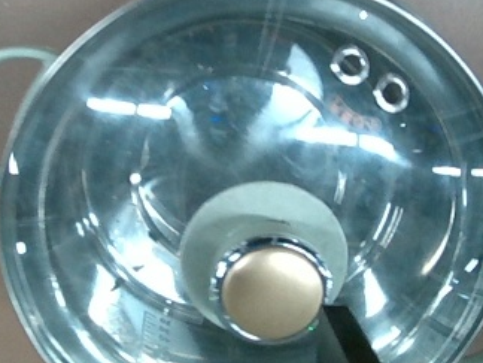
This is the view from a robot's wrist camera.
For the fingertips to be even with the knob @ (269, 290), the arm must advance 4.5 centimeters.
